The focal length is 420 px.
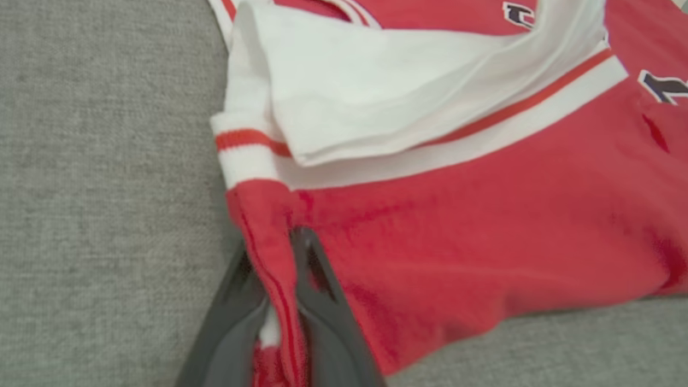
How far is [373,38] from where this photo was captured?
0.448 ft

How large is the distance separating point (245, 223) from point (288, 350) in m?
0.027

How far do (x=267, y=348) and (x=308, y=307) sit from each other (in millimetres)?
11

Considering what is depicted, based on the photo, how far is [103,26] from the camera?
113mm

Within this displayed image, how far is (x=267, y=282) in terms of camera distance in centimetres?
8.0

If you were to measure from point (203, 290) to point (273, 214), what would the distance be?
22 mm

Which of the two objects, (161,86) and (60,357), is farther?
(161,86)

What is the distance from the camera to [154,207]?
89 mm

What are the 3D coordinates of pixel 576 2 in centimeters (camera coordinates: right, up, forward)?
(6.9, 5.8, 14.1)

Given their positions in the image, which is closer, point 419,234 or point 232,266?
point 232,266

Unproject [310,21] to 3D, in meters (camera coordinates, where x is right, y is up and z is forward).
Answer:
(-0.010, 0.052, 0.129)

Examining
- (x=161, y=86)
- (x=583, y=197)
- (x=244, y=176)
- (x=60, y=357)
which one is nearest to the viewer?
(x=60, y=357)

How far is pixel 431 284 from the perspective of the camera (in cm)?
10.2

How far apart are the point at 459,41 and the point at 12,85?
134 mm

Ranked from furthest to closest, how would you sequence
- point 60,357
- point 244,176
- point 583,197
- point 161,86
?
point 583,197 > point 161,86 > point 244,176 > point 60,357

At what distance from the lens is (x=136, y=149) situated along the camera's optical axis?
0.095 m

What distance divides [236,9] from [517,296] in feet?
0.393

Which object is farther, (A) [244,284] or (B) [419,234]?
(B) [419,234]

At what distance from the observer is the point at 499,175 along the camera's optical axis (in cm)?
12.9

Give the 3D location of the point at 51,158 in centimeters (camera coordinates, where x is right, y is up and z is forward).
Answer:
(-6.5, 0.8, 8.5)

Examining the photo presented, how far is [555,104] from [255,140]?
0.107 m

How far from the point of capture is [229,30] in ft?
0.428

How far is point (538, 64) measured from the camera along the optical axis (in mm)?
138
